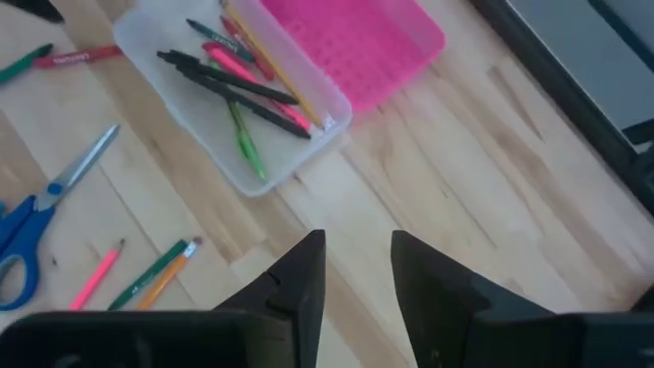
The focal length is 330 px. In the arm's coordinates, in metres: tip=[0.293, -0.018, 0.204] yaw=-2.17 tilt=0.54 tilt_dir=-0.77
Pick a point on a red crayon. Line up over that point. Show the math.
Red crayon: pixel (87, 55)
Spot straight below the gripper: (315, 245)
Gap right in the picture ≈ -0.232 m
Gap up in the picture ≈ 0.187 m
Picture right, in the arm's axes = (cos(yaw), sin(yaw)) = (cos(-2.17), sin(-2.17)) = (-0.564, -0.826)
Picture up, in the arm's axes = (-sin(yaw), cos(yaw)) = (0.826, -0.564)
Move = gap right × picture right + gap up × picture up = -0.232 × (-0.564, -0.826) + 0.187 × (0.826, -0.564) = (0.285, 0.086) m
Target = tip + move = (0.293, -0.018) + (0.285, 0.086) = (0.578, 0.068) m
Distance to move = √(0.285² + 0.086²) = 0.298 m
Lined up before moving (within 0.02 m)? 0.298 ≥ 0.02, so no
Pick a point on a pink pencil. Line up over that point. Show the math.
Pink pencil: pixel (107, 262)
Spot straight below the gripper: (315, 245)
Gap right in the picture ≈ -0.190 m
Gap up in the picture ≈ -0.016 m
Picture right, in the arm's axes = (cos(yaw), sin(yaw)) = (cos(-2.17), sin(-2.17)) = (-0.564, -0.826)
Picture up, in the arm's axes = (-sin(yaw), cos(yaw)) = (0.826, -0.564)
Move = gap right × picture right + gap up × picture up = -0.190 × (-0.564, -0.826) + (-0.016) × (0.826, -0.564) = (0.094, 0.166) m
Target = tip + move = (0.293, -0.018) + (0.094, 0.166) = (0.387, 0.148) m
Distance to move = √(0.094² + 0.166²) = 0.191 m
Lined up before moving (within 0.02 m)? 0.191 ≥ 0.02, so no
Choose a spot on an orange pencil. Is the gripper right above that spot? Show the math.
Orange pencil: pixel (178, 264)
Spot straight below the gripper: (315, 245)
Gap right in the picture ≈ -0.127 m
Gap up in the picture ≈ -0.018 m
Picture right, in the arm's axes = (cos(yaw), sin(yaw)) = (cos(-2.17), sin(-2.17)) = (-0.564, -0.826)
Picture up, in the arm's axes = (-sin(yaw), cos(yaw)) = (0.826, -0.564)
Move = gap right × picture right + gap up × picture up = -0.127 × (-0.564, -0.826) + (-0.018) × (0.826, -0.564) = (0.057, 0.115) m
Target = tip + move = (0.293, -0.018) + (0.057, 0.115) = (0.350, 0.097) m
Distance to move = √(0.057² + 0.115²) = 0.128 m
Lined up (within 0.02 m)? 0.128 ≥ 0.02, so no
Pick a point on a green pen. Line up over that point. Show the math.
Green pen: pixel (21, 65)
Spot straight below the gripper: (315, 245)
Gap right in the picture ≈ -0.289 m
Gap up in the picture ≈ 0.172 m
Picture right, in the arm's axes = (cos(yaw), sin(yaw)) = (cos(-2.17), sin(-2.17)) = (-0.564, -0.826)
Picture up, in the arm's axes = (-sin(yaw), cos(yaw)) = (0.826, -0.564)
Move = gap right × picture right + gap up × picture up = -0.289 × (-0.564, -0.826) + 0.172 × (0.826, -0.564) = (0.305, 0.142) m
Target = tip + move = (0.293, -0.018) + (0.305, 0.142) = (0.598, 0.124) m
Distance to move = √(0.305² + 0.142²) = 0.336 m
Lined up before moving (within 0.02 m)? 0.336 ≥ 0.02, so no
